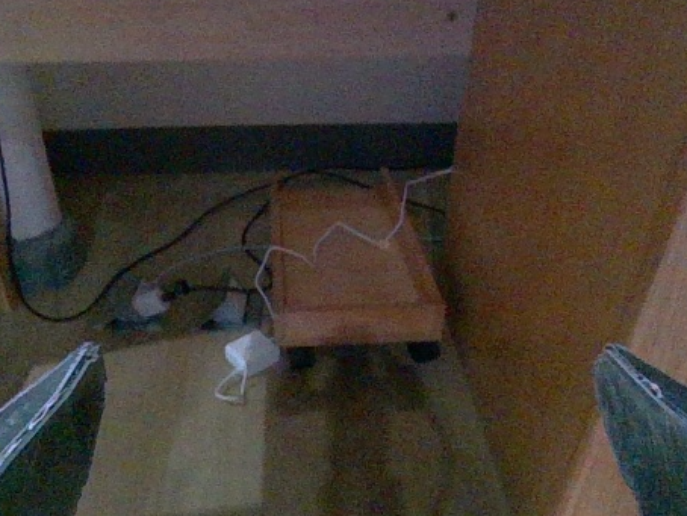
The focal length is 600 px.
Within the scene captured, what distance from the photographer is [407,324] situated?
917mm

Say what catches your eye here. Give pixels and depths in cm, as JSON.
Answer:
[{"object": "small wooden cart", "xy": [354, 262], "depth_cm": 104.4}, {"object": "white charger", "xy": [251, 353], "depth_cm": 88.3}]

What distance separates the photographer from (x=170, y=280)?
1.060 metres

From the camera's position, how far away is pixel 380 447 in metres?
0.789

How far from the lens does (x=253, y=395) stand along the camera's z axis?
2.770ft

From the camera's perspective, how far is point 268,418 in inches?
32.05

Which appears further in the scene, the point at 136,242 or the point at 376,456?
the point at 136,242

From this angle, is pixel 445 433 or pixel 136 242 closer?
pixel 445 433

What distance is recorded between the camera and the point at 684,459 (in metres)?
0.085

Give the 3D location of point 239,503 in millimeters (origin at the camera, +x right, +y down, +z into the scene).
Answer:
(-122, 288, 710)

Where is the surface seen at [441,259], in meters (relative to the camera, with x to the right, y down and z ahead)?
(0.162, 0.002, 1.028)

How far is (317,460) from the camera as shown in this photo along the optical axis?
2.514 ft

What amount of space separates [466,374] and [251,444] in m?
0.325

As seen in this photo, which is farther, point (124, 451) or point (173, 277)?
point (173, 277)

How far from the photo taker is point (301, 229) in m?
1.125

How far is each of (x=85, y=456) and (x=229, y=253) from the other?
106.5 centimetres

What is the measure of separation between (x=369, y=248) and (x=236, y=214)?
1.101ft

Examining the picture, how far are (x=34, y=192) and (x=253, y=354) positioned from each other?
0.468 meters
